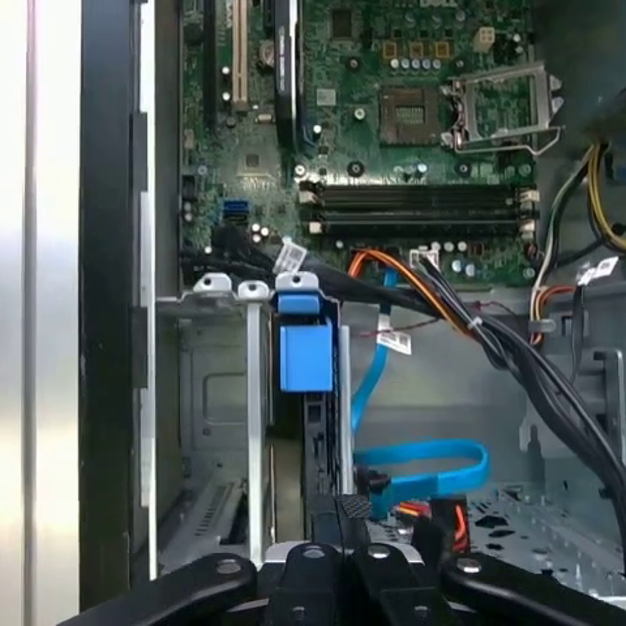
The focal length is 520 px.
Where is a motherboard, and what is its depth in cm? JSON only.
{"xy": [351, 124], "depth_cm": 35.7}
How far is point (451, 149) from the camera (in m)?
0.357
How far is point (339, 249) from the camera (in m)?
0.349
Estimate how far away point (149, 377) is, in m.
0.198
